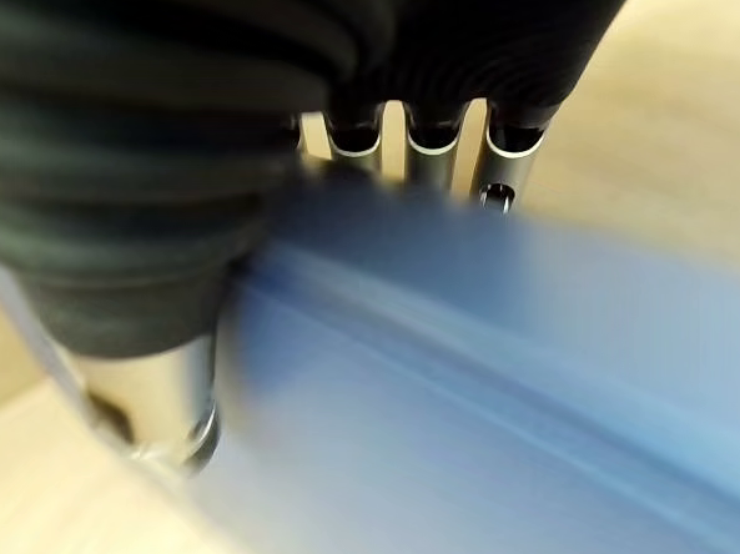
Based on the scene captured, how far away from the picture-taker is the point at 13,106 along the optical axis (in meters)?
0.041

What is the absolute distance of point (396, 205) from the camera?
3.69 inches

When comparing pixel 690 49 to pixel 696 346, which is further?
pixel 690 49

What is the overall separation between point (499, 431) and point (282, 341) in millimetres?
44

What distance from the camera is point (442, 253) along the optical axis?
0.267 ft

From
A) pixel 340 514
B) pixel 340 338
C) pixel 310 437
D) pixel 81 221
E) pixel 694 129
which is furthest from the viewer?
pixel 694 129

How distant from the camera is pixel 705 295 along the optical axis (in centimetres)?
7.9

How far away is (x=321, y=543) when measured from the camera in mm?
137

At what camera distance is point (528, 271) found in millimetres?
78

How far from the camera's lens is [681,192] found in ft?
0.645

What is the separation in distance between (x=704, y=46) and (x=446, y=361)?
0.227 m

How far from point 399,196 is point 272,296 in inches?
1.62

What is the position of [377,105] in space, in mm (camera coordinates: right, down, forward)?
(2, -43, 101)

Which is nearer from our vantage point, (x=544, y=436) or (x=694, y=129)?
(x=544, y=436)

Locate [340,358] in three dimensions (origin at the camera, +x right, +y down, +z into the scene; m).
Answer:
(-0.006, 0.016, 0.074)

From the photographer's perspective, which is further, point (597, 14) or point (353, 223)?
point (353, 223)

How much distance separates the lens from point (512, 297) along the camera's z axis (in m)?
0.071

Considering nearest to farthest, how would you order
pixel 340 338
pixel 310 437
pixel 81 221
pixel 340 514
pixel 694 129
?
pixel 81 221, pixel 340 338, pixel 310 437, pixel 340 514, pixel 694 129

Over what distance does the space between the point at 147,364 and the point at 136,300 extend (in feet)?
0.045

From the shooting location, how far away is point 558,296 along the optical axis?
0.072 m

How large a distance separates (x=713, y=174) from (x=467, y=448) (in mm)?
203

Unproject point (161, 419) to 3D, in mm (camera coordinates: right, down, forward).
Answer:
(-42, 29, 75)
